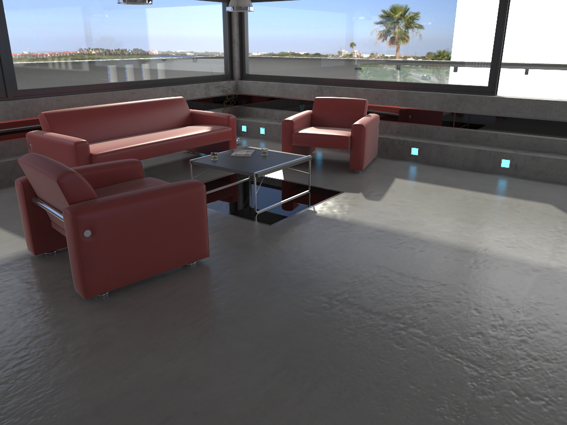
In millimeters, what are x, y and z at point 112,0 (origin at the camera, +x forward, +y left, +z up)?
(7168, 2494, 3092)

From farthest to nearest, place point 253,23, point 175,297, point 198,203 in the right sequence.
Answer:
point 253,23 → point 198,203 → point 175,297

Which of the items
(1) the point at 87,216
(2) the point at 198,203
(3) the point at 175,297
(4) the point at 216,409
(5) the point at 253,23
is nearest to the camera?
(4) the point at 216,409

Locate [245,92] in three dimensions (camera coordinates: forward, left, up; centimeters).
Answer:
(935, 73, 228)

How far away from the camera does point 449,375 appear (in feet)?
8.60

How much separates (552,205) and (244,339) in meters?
4.06

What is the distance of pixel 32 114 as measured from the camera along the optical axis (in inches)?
253

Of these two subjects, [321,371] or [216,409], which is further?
[321,371]

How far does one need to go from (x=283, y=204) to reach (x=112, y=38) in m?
4.04

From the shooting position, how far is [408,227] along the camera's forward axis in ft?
15.5

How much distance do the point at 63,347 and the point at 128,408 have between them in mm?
730

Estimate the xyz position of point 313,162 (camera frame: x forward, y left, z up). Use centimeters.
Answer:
(718, -43, 72)

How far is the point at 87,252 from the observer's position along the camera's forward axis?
322 centimetres

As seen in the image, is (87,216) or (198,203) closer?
(87,216)

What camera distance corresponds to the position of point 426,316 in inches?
125

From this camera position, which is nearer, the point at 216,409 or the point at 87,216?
the point at 216,409

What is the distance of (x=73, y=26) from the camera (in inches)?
267

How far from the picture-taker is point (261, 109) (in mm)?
9227

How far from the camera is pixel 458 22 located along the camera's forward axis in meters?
6.95

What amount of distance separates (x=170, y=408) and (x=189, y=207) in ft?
5.37

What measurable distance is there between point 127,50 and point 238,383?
21.0 ft

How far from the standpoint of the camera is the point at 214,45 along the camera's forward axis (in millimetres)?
8951

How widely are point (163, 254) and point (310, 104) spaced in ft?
18.2
